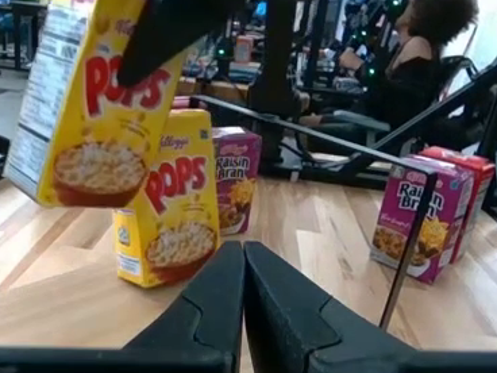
Does the right half of the photo contain less or more of the yellow cereal box near [91, 122] than the left half?
(A) less
(B) more
(A) less

To drop the yellow cereal box near [91, 122] out of the shot soonest, which way should the camera pan, left or right?
(A) left
(B) right
(B) right

